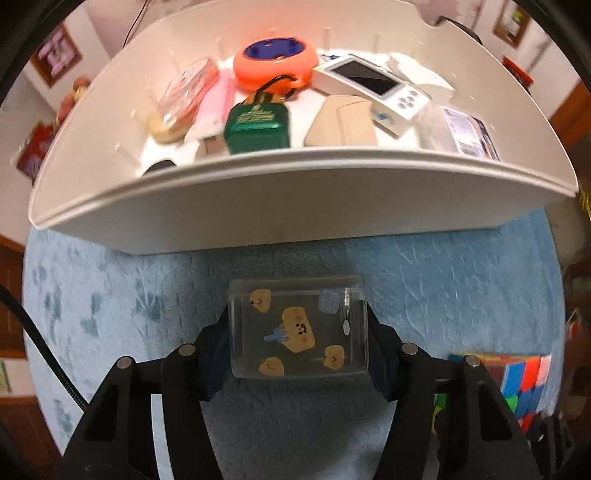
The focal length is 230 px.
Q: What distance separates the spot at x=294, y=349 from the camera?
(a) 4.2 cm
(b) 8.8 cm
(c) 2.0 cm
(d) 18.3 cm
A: b
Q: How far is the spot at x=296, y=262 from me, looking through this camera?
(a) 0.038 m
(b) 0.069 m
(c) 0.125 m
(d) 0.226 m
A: c
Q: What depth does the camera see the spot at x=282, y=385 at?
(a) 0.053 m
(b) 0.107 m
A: b
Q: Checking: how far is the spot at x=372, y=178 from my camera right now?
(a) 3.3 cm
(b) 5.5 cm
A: b
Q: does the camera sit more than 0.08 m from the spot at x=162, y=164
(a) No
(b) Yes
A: b
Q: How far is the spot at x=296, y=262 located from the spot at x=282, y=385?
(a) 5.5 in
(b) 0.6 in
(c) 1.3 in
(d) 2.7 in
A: d
